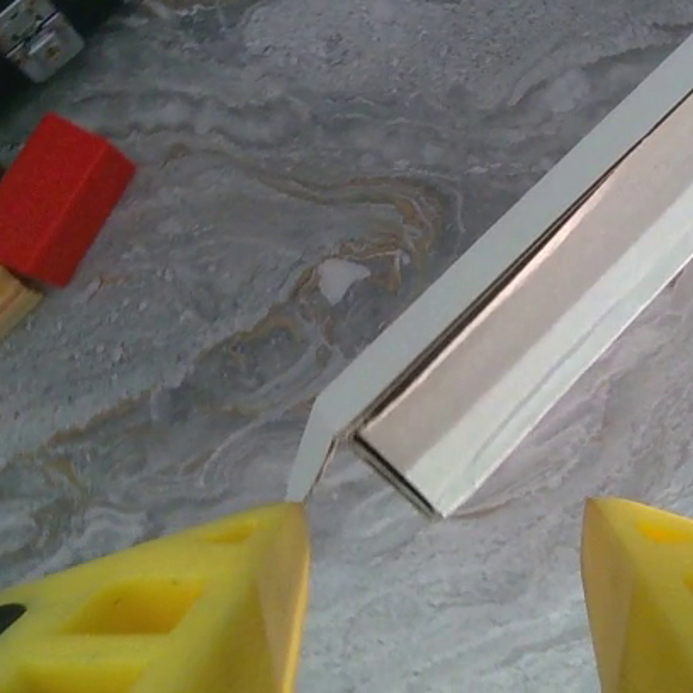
> Where would you grab the metal latch near (34, 34), its right or left side, to pull it out toward the nearest side edge of the image?
left
> Which thirds line would the metal latch near (34, 34) have to cross the centre of the frame to reach: left or right?
right
